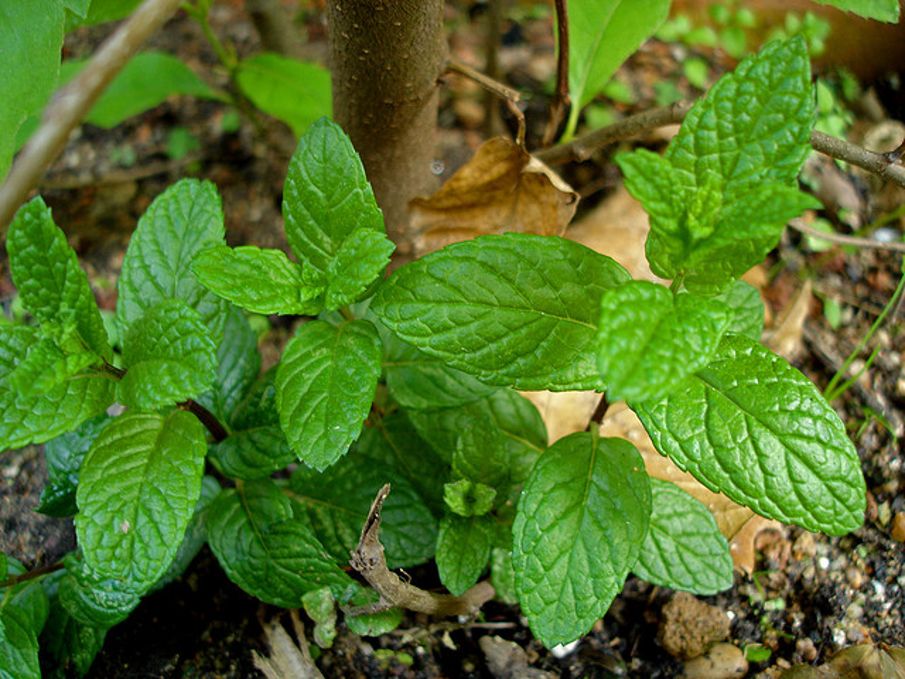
Tell me how far into the scene the bare twig @ (612,133) sits, measured from the camera. Give it in centimeters. Just the number. 25.6
If you stretched a string from the dry fallen leaf @ (494,200) straight to the thin dry stick @ (405,590), how long would it be, in centimeters? Just the number. 10.4
the depth at the green mint leaf @ (504,307), in centimeters? Just the number. 19.9
What's the distance to the dry fallen leaf @ (494,200) from the camera position, in centimeters? Just the number. 26.9
what is distance of the small pebble in soil @ (692,625) to the camera
Give it in centimeters. Just the number. 23.8
what is distance of pixel (187,133) to the camera
Give it in centimeters. Just the number. 33.4
